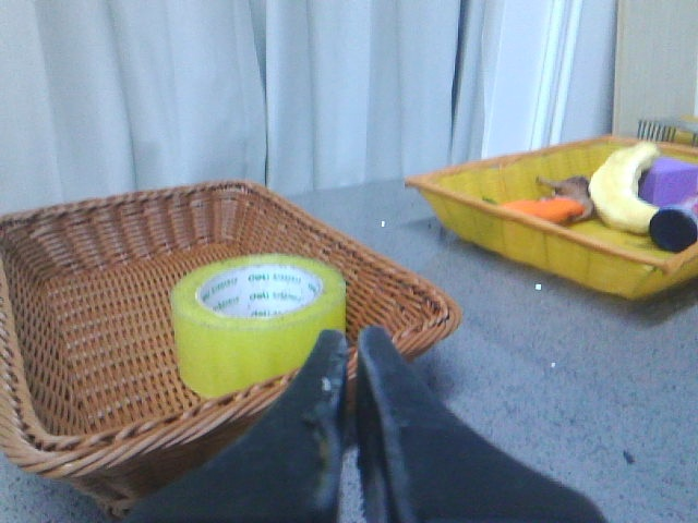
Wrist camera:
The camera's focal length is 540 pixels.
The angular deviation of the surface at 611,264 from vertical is 31°.
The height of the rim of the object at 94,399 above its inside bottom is 5.9 centimeters.
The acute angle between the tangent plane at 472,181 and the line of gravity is 19°.
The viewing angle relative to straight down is 66°.
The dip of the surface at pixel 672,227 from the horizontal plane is 83°.
